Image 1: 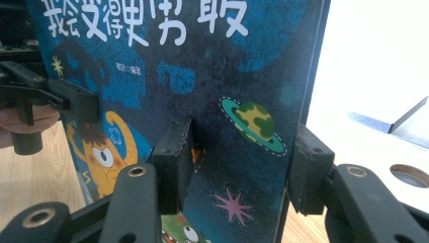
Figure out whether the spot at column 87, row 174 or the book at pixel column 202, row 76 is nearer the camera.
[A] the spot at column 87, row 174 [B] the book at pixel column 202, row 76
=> [B] the book at pixel column 202, row 76
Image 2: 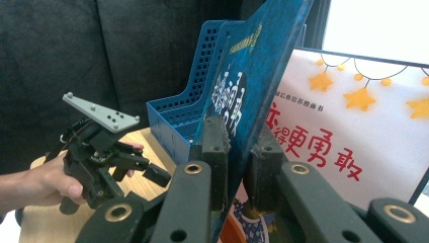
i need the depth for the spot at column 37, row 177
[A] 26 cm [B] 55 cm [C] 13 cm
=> [A] 26 cm
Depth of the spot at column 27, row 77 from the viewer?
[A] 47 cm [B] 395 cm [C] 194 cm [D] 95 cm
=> [D] 95 cm
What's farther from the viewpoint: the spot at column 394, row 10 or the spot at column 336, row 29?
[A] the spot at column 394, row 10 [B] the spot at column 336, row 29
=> [B] the spot at column 336, row 29
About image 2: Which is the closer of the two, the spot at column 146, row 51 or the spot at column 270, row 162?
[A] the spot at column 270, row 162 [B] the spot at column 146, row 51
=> [A] the spot at column 270, row 162
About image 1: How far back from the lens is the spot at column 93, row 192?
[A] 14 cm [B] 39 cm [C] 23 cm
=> [C] 23 cm
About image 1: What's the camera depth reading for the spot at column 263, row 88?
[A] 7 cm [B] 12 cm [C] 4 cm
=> [A] 7 cm
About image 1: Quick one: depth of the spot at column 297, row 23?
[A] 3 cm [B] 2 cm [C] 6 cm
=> [C] 6 cm
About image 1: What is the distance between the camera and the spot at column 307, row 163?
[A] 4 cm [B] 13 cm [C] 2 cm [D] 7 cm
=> [D] 7 cm
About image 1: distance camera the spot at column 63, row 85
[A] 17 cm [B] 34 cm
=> [A] 17 cm
